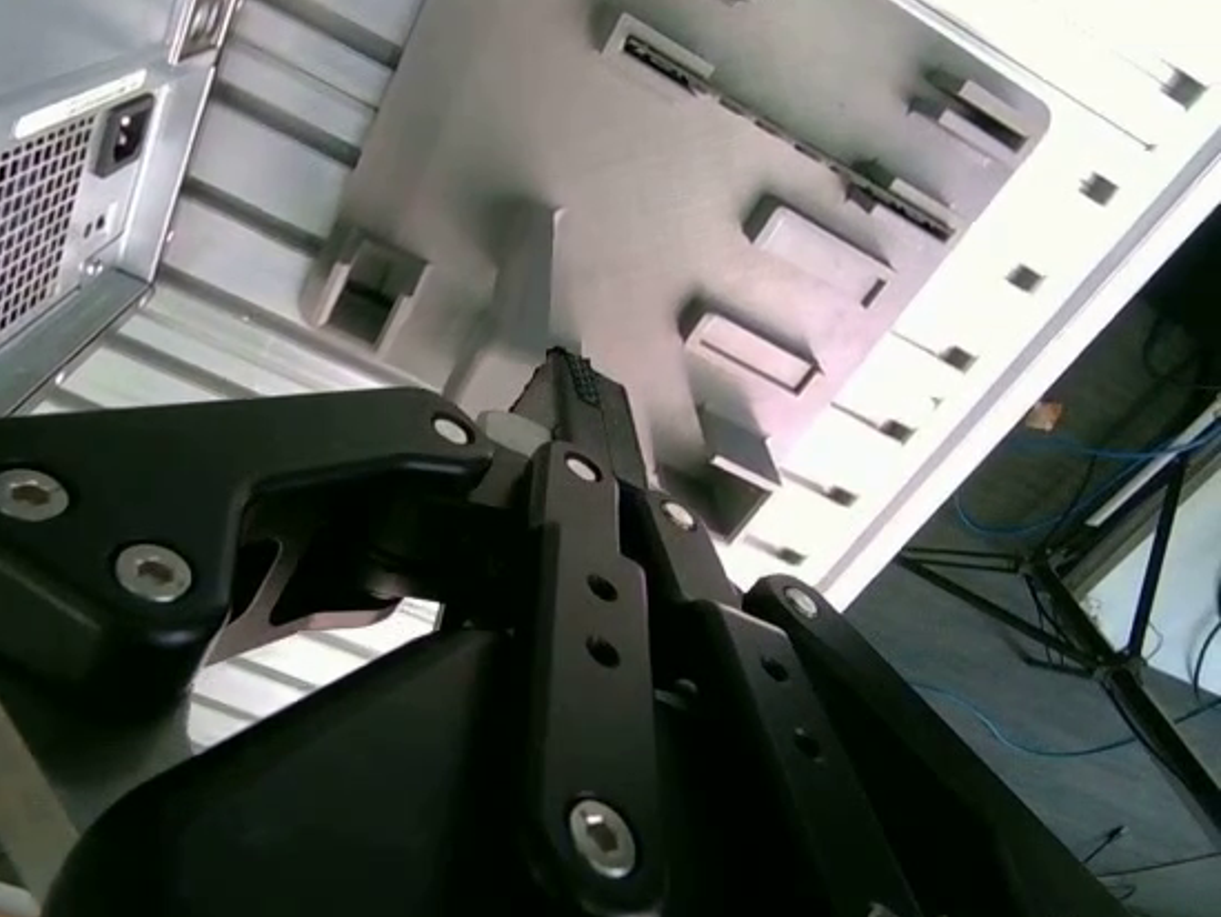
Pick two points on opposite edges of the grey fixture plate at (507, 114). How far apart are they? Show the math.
Real span ≈ 21.4 cm
Edge pixels: (398, 73), (916, 291)
Apparent span = √((916 − 398)² + (291 − 73)²) = 562 px
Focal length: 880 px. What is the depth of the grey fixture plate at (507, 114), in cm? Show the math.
Distance = focal length × real span / apparent span = 880 × 21.4 / 562 = 33.5 cm
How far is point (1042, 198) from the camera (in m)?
0.33
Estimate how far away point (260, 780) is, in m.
0.07
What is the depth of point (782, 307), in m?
0.35
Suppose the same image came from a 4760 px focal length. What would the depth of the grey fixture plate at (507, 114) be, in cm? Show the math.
Distance = focal length × real span / apparent span = 4760 × 21.4 / 562 = 181.3 cm
